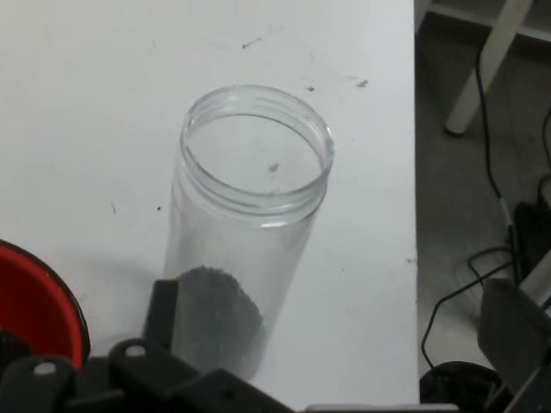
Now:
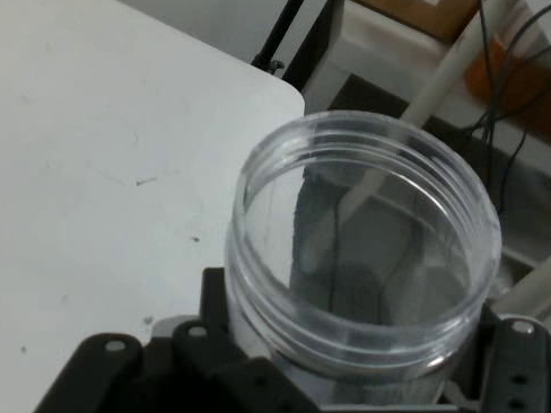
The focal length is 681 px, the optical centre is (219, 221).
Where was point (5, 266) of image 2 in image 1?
[129, 140]
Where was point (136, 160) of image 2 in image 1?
[238, 25]
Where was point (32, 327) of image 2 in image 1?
[162, 189]
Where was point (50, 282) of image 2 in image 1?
[172, 148]
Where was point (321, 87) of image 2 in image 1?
out of view
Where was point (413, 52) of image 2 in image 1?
out of view
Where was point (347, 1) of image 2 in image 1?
out of view
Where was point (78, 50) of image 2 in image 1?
out of view
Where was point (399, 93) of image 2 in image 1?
out of view
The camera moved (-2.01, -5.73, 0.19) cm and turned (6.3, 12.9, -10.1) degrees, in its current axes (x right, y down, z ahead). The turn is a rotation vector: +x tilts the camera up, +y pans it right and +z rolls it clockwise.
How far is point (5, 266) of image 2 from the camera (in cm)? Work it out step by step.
Same point in image 1: (129, 140)
Lens distortion: small
Without the rotation = (129, 140) rotated by (-6.3, -12.9, 10.1) degrees = (-22, 184)
Shift in y = 184 - 266 = -82 px
Pixels from centre = 184 - 221 = -37 px
Depth = (focal length × move down - pixels from centre × move ahead) / shift = (681 × (-5.73) - (-37) × 0.19) / (-82) = (-3902.13 - (-7.03)) / (-82) = -3895.1 / (-82) = 47.5 cm
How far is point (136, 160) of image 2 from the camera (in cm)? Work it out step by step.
Same point in image 1: (238, 25)
Lens distortion: small
Without the rotation = (238, 25) rotated by (-6.3, -12.9, 10.1) degrees = (113, 94)
Shift in y = 94 - 160 = -66 px
Pixels from centre = 94 - 221 = -127 px
Depth = (focal length × move down - pixels from centre × move ahead) / shift = (681 × (-5.73) - (-127) × 0.19) / (-66) = (-3902.13 - (-24.13)) / (-66) = -3878 / (-66) = 58.8 cm
